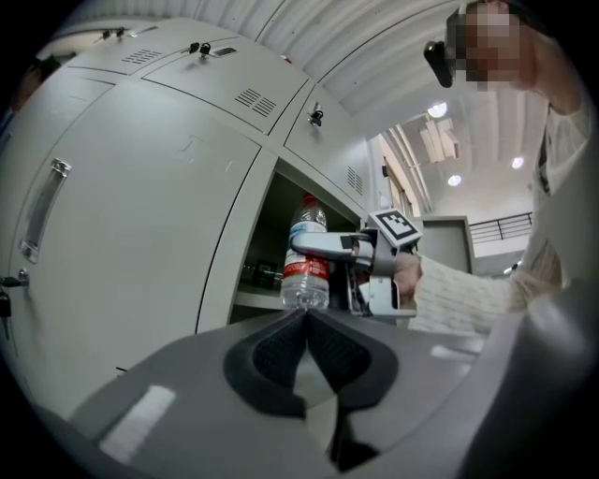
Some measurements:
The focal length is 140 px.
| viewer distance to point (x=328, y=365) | 3.0 inches. |
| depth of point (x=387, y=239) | 6.6 inches. |
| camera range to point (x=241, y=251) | 6.2 inches. |
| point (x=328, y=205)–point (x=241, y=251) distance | 8.4 inches. |
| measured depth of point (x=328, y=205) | 11.9 inches. |
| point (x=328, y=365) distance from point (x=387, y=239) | 6.2 inches. |
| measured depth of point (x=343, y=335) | 2.6 inches. |
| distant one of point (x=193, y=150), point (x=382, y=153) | Point (x=382, y=153). |
